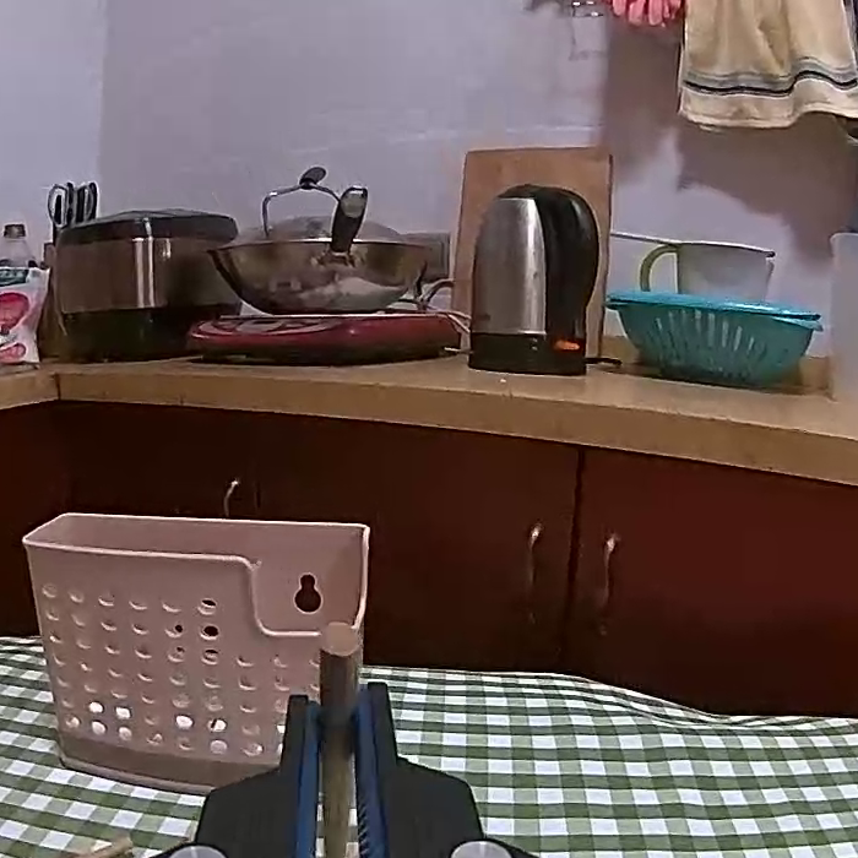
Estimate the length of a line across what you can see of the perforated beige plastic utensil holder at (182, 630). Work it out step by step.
True size ~ 15.5 cm
Opposite edges: (186, 784), (197, 518)
Size in pixels = sqrt((197 - 186)**2 + (784 - 518)**2) = 266 px
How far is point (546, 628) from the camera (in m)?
0.71
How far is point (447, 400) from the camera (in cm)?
69.5
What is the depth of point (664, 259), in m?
0.90
